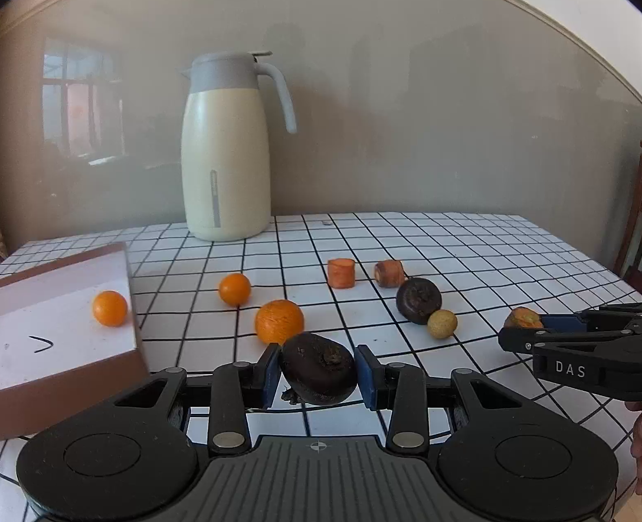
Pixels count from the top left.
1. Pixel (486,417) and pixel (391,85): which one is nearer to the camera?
pixel (486,417)
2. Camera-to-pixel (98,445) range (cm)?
4.5cm
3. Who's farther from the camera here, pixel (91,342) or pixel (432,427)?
pixel (91,342)
